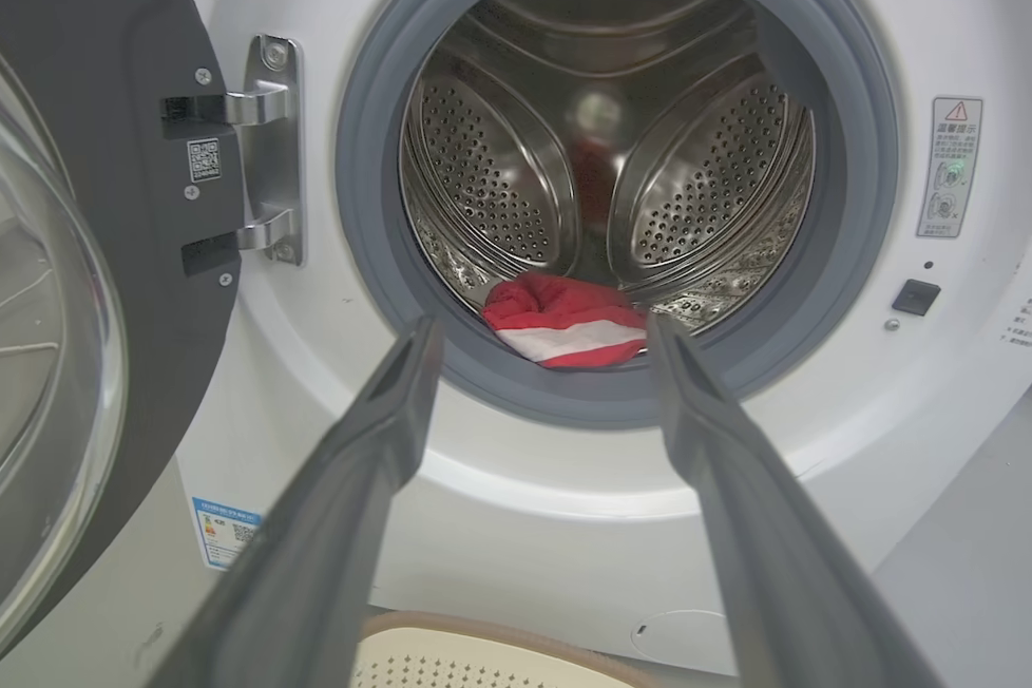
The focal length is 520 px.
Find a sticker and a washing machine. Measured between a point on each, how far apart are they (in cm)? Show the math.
Sticker: pixel (958, 111), depth ≈ 27.6 cm
Washing machine: pixel (849, 137), depth ≈ 28.8 cm
Gap in the image plane ≈ 5.6 cm
Depth gap = 28.8 - 27.6 = 1.2 cm
Distance = √(gap in the image plane² + depth gap²) = √(5.6² + 1.2²) = 5.7 cm
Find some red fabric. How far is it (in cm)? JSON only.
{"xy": [536, 311], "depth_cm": 47.5}
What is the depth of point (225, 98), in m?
0.27
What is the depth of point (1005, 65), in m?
0.26
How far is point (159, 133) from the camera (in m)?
0.24
